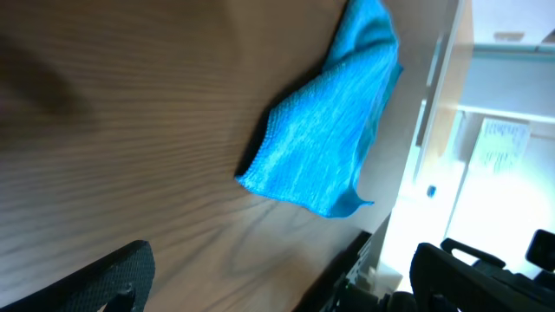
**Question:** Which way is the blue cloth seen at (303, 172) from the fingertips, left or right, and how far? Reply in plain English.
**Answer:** It's 2.6 cm to the right.

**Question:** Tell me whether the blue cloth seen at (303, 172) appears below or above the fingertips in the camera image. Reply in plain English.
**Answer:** In the camera image, the blue cloth seen at (303, 172) is above the fingertips.

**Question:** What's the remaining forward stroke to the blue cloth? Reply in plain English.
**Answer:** Around 19.3 cm forward.

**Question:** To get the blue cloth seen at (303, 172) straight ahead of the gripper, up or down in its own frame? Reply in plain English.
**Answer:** Shift down.

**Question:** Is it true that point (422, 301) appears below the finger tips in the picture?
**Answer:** Yes.

